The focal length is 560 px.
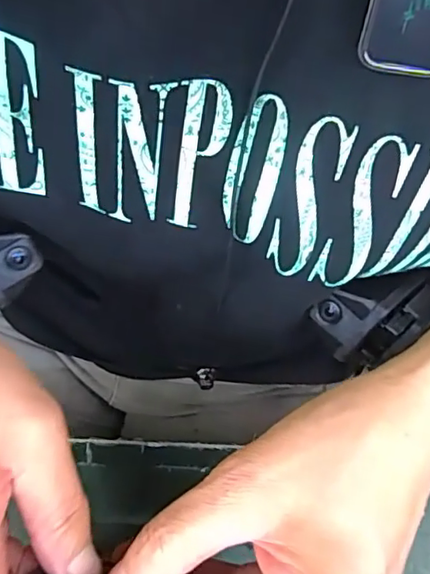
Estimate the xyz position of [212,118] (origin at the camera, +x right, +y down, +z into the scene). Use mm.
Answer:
(-1, -56, 200)

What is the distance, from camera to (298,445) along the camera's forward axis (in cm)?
17.4

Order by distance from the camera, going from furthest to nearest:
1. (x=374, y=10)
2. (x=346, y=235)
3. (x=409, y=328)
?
(x=409, y=328) > (x=346, y=235) > (x=374, y=10)

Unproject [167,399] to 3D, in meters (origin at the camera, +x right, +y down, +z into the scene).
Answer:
(-0.036, 0.087, 0.421)

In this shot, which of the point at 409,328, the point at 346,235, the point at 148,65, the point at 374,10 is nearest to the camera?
the point at 374,10

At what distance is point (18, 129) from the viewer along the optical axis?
0.689ft

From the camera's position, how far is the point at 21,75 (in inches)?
7.64

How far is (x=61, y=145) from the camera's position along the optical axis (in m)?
0.210

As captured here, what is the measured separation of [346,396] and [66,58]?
0.457ft

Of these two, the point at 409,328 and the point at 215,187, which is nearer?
the point at 215,187

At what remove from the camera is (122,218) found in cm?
22.9

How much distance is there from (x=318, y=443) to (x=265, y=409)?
0.245 meters

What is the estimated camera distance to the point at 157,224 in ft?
0.767

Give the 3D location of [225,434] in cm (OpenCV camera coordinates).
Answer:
(0.8, 11.3, 41.6)

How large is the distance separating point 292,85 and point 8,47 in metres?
0.091

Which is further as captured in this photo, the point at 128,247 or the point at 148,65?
the point at 128,247

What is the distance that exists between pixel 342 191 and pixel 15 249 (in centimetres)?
13.4

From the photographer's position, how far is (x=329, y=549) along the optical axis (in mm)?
155

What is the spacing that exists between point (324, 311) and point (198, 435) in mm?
210

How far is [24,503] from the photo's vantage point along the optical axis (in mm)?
179

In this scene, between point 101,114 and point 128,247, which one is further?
point 128,247

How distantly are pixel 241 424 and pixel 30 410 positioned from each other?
256 mm

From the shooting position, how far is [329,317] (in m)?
0.246
